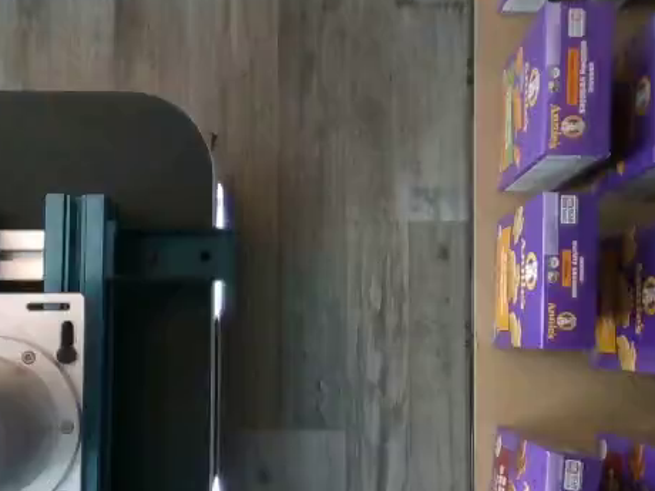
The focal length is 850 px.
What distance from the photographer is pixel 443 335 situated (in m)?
1.005

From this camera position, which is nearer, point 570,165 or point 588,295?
point 588,295

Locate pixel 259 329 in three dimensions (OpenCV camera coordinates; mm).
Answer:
(-79, 99, 1002)

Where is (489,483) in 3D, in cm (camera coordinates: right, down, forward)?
(17.3, 25.4, 92.1)

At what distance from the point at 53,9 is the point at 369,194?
44.3 centimetres

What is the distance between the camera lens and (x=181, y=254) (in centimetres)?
65.6

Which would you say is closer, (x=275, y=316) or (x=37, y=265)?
(x=37, y=265)

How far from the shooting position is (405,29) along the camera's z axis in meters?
1.043

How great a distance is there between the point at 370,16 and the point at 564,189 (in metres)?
0.316

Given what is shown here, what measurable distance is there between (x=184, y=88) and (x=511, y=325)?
0.478 m

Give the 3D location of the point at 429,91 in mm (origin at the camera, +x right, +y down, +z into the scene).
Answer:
(121, -183, 1035)

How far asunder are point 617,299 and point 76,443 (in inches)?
21.00

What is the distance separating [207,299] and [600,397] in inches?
18.65

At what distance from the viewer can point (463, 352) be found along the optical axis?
3.291 ft

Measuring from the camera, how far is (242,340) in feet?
3.281

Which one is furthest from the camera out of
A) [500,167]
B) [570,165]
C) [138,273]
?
[500,167]

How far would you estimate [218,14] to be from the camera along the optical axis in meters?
1.042

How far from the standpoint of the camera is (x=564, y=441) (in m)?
0.918

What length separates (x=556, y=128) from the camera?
0.759m

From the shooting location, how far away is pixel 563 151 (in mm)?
758

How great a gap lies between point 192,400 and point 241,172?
41.0cm

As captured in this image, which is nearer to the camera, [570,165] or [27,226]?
[27,226]

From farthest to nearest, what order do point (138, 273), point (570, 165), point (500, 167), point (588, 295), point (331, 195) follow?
point (331, 195)
point (500, 167)
point (570, 165)
point (588, 295)
point (138, 273)
